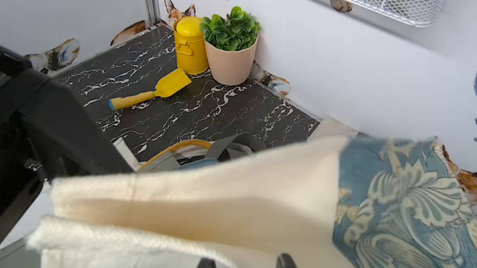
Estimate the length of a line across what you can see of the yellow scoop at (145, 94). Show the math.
Actual size ≈ 19.3 cm
Endpoints: (113, 109), (187, 76)
Size in pixels = √((187 - 113)² + (109 - 76)²) = 81 px
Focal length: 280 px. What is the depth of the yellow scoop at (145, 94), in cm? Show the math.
Depth = focal length × actual size / size in pixels = 280 × 19.3 / 81 = 66.7 cm
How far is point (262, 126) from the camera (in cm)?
65.2
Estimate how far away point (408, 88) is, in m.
0.53
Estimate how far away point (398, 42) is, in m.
0.51
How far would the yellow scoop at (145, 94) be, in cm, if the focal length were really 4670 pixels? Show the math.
Depth = focal length × actual size / size in pixels = 4670 × 19.3 / 81 = 1112.7 cm
